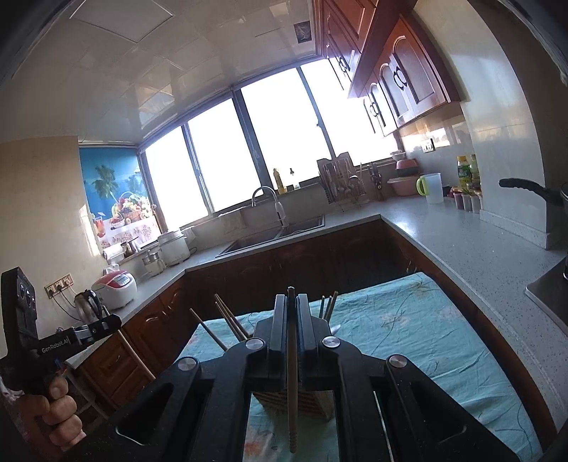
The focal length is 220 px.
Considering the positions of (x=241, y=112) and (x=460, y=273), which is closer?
(x=460, y=273)

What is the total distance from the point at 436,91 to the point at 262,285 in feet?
4.774

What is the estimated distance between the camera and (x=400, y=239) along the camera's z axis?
2.973ft

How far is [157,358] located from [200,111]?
2207 mm

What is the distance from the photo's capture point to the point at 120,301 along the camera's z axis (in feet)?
3.339

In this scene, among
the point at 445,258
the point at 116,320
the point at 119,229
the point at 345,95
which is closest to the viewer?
the point at 116,320

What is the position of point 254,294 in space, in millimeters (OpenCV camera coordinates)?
(-238, 350, 1483)

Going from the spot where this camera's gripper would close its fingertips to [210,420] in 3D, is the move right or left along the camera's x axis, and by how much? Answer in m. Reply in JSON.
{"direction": "left", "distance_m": 0.022}

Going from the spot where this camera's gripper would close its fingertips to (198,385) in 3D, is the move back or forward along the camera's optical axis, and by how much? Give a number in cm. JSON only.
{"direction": "back", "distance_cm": 7.1}

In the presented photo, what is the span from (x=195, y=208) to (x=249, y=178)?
2.191 feet

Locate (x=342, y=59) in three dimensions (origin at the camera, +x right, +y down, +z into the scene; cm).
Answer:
(36.6, -124.8, 105.0)

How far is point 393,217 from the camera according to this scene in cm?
103.4

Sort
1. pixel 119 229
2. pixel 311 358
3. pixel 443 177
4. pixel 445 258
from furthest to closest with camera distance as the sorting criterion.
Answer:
pixel 119 229
pixel 443 177
pixel 445 258
pixel 311 358

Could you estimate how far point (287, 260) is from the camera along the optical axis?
4.500ft

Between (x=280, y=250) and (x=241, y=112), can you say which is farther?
(x=241, y=112)

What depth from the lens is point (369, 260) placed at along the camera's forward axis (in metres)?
1.279

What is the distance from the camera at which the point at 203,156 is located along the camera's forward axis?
2.001 metres

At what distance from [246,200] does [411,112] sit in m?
1.600

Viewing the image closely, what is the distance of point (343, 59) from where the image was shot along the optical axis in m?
1.043

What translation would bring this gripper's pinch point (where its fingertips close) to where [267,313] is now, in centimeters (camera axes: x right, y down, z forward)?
(-6.9, 18.8, 55.1)

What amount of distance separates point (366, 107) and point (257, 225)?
53.94 inches

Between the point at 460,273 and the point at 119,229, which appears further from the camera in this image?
the point at 119,229

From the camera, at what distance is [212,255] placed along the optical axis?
1.637 m

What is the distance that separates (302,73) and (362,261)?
1780 millimetres

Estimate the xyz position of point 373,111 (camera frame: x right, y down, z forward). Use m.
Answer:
(0.631, -0.990, 1.325)

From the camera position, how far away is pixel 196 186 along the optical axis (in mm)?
2082

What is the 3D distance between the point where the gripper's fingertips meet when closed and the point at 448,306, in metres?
0.472
